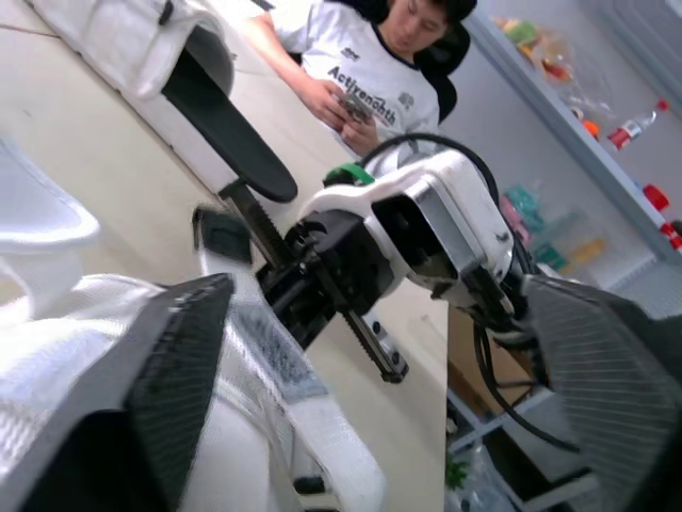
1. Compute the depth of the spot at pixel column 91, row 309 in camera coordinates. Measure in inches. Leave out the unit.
5.2
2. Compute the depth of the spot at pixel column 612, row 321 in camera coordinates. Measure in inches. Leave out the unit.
2.9
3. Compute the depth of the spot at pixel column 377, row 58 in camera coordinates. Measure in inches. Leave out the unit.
42.2
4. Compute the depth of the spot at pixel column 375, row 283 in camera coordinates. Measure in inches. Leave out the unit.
7.4
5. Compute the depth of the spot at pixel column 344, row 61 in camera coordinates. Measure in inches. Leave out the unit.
41.0
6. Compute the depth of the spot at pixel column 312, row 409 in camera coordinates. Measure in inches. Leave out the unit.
4.4
